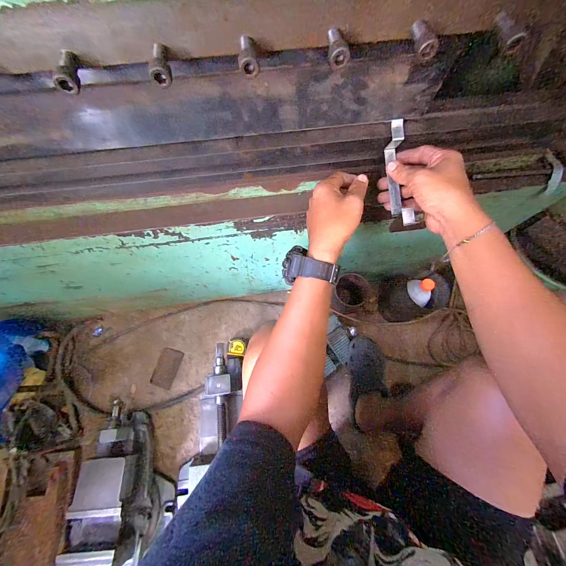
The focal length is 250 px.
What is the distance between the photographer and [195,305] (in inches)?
36.07

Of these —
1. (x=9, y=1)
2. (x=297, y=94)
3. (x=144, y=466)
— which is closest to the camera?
(x=9, y=1)

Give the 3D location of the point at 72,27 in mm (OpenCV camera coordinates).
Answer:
(-173, -210, 209)

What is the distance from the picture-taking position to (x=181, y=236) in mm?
459

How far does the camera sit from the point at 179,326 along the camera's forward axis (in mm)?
894

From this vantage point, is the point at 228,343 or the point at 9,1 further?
the point at 228,343

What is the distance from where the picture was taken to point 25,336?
0.744m

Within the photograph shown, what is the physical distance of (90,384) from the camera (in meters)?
0.828

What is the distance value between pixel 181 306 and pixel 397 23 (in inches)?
34.87

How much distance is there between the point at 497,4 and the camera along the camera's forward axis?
0.755 feet

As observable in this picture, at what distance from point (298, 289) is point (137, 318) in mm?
843

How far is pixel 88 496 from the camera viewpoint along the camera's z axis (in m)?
0.603

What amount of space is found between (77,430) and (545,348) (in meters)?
1.112

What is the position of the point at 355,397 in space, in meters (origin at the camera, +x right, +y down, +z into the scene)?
(0.218, 0.344, 0.761)

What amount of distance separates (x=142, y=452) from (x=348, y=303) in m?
0.746

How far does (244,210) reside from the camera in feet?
2.058

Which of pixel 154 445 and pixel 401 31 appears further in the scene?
pixel 154 445

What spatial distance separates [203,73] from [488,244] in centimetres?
36.0

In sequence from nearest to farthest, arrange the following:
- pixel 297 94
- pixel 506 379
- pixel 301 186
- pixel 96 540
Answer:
1. pixel 506 379
2. pixel 297 94
3. pixel 301 186
4. pixel 96 540

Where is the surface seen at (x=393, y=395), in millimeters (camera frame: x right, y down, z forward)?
(308, 316, 710)

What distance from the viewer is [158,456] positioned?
745 mm

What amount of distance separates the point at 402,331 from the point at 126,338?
3.153 ft
